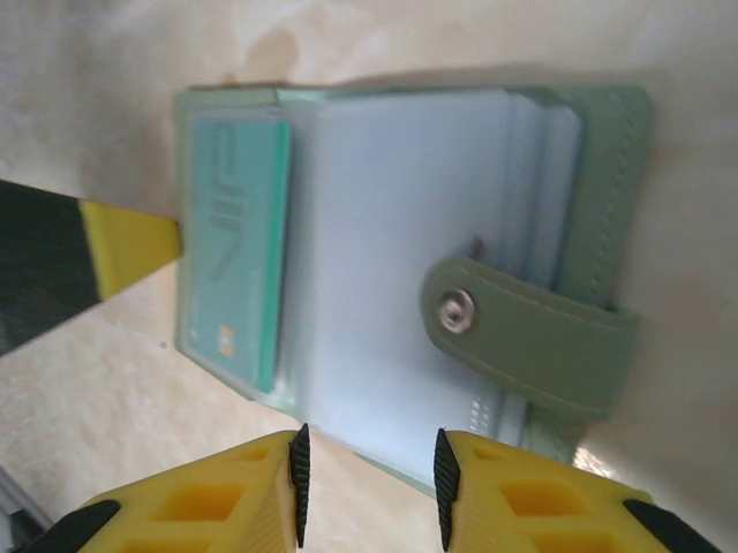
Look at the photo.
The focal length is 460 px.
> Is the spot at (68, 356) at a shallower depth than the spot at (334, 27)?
no
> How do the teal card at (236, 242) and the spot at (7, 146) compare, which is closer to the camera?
the teal card at (236, 242)
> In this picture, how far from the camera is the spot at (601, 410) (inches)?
about 3.3 in
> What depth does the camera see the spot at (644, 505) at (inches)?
about 2.4 in
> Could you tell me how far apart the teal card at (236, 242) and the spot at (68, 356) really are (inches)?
about 8.4 in
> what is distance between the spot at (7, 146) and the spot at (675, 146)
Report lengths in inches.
about 15.3 in
